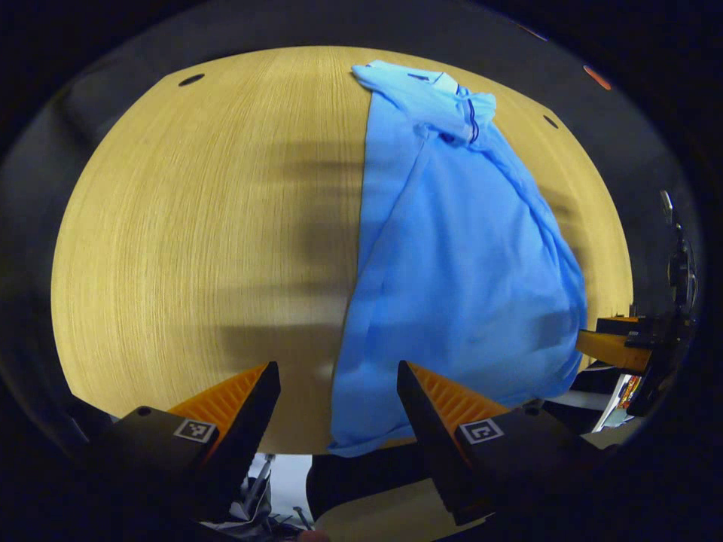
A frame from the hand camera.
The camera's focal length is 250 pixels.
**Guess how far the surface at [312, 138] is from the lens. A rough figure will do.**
245 mm

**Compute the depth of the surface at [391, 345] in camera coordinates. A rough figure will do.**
212 mm

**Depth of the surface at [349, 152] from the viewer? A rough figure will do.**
248 mm

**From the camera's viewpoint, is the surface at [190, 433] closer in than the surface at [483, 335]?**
Yes

